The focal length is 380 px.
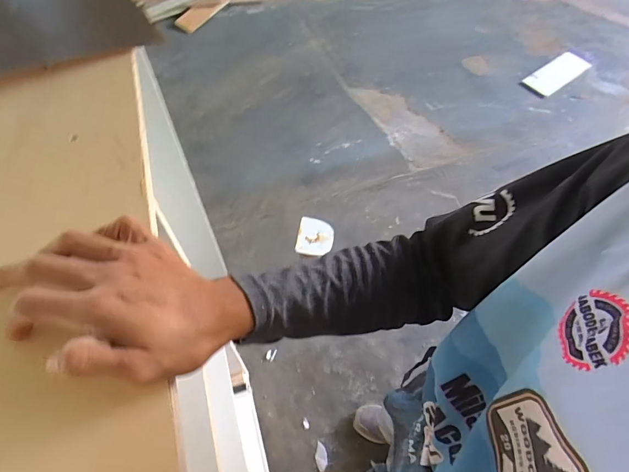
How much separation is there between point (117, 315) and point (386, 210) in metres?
1.588

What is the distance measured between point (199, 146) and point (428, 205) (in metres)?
1.165

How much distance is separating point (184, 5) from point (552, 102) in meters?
2.161

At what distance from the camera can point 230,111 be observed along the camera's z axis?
2.011 metres

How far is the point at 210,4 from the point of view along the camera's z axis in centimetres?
233.5

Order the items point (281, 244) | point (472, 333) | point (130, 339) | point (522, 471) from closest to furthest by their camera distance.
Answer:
point (130, 339) → point (522, 471) → point (472, 333) → point (281, 244)

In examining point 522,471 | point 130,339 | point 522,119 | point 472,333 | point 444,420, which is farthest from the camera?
point 522,119

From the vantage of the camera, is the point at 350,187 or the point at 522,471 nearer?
the point at 522,471

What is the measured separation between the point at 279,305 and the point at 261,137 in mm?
1850

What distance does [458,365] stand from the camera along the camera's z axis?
39.0cm

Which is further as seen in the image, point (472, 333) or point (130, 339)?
point (472, 333)

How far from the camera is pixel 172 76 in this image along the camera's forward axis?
1881 mm

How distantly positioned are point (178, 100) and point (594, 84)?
7.399 ft

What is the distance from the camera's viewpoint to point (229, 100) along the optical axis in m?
2.003

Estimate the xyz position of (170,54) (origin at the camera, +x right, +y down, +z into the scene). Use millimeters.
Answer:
(-698, -878, 1856)

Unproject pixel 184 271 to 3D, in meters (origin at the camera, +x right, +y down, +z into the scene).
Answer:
(-0.099, 0.026, 0.290)

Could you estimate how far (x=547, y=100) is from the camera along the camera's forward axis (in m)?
2.105

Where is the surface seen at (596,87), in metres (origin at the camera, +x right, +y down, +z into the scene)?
(1.559, -0.818, 2.119)

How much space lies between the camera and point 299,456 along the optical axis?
1243 millimetres

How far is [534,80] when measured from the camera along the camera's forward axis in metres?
2.148

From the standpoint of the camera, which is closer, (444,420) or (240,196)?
(444,420)

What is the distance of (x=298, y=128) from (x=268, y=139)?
0.169 metres

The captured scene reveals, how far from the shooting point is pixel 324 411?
1316mm
